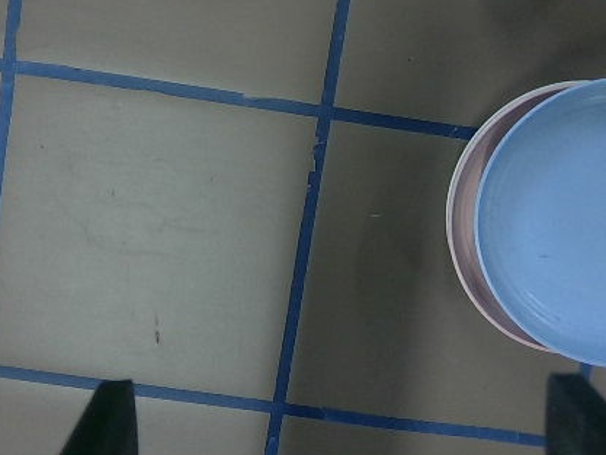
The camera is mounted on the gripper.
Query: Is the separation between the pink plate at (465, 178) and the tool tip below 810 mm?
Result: Yes.
